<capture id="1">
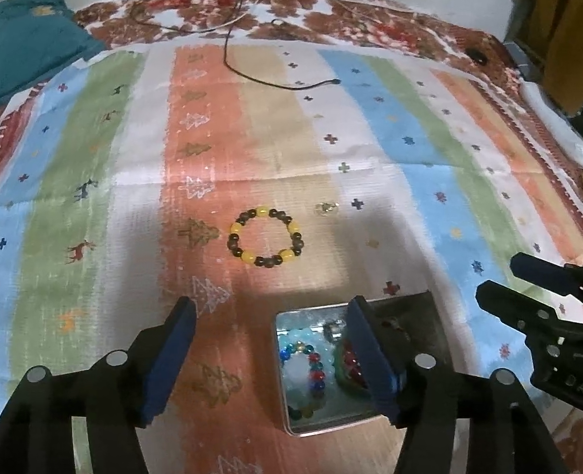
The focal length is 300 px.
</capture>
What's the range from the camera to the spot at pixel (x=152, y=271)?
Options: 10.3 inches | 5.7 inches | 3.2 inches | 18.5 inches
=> 10.3 inches
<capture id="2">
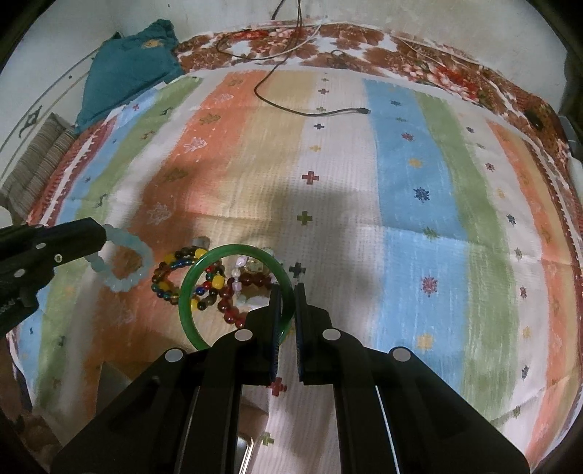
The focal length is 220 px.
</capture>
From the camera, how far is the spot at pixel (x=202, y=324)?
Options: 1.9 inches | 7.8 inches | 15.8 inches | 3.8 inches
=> 7.8 inches
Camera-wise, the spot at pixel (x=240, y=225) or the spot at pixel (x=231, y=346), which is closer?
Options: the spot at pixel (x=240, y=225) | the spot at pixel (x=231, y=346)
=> the spot at pixel (x=231, y=346)
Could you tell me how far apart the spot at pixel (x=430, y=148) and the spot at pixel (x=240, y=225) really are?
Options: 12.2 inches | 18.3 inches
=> 12.2 inches
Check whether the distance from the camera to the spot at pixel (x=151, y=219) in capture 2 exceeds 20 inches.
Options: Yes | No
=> No
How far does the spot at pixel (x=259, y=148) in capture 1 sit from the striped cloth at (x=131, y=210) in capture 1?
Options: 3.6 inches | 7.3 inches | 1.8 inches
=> 7.3 inches
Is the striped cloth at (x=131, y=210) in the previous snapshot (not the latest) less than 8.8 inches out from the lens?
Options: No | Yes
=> No
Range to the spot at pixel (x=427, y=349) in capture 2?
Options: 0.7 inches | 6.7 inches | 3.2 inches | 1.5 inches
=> 6.7 inches
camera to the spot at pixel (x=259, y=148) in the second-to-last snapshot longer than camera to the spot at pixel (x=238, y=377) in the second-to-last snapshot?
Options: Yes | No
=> Yes
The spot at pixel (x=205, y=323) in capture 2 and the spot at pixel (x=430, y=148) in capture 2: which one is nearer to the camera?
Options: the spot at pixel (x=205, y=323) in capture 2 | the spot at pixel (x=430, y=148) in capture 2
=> the spot at pixel (x=205, y=323) in capture 2
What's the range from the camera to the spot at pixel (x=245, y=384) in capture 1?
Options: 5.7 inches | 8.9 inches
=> 8.9 inches
